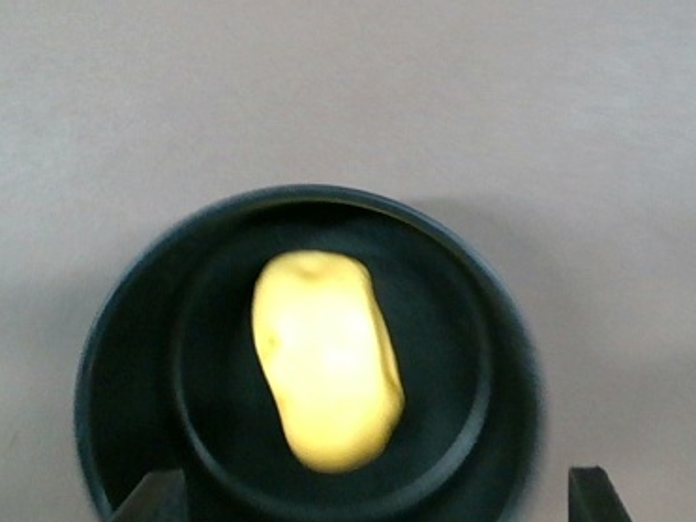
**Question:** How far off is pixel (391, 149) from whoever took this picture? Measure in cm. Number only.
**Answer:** 34.6

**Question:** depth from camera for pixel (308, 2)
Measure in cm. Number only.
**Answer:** 34.4

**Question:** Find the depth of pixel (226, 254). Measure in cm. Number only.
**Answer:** 35.0

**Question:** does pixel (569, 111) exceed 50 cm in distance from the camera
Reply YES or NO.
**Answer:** NO

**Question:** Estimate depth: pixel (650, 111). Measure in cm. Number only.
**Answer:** 33.2

